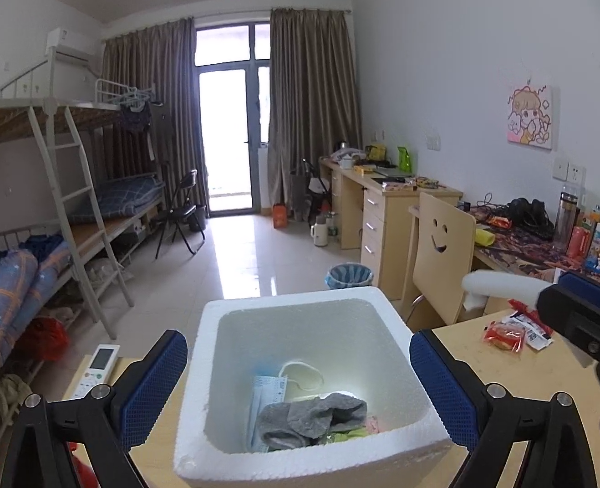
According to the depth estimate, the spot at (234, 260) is 2.38m from the camera.
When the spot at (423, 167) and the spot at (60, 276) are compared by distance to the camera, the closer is the spot at (60, 276).
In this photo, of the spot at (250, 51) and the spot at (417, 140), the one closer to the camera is the spot at (417, 140).
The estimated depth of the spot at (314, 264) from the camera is 2.32m.
